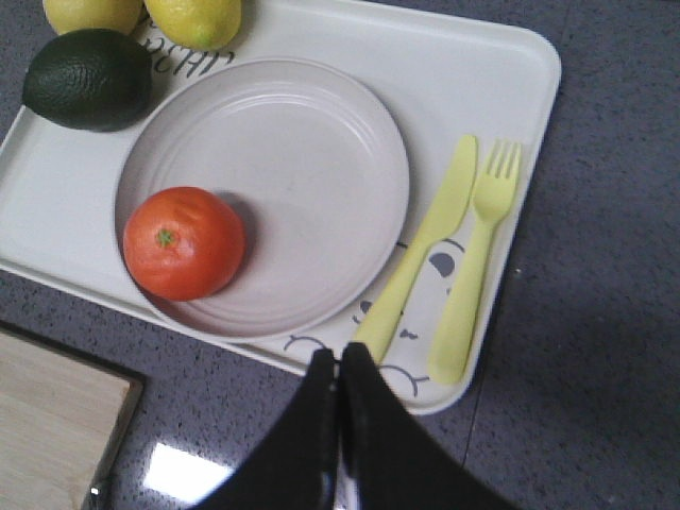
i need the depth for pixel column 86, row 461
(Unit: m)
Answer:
0.32
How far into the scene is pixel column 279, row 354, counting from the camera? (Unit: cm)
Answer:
33
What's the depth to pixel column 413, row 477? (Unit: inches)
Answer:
3
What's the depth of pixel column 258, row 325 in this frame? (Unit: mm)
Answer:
336
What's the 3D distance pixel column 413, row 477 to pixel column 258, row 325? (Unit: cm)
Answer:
28
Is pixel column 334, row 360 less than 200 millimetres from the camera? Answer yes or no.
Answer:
Yes.
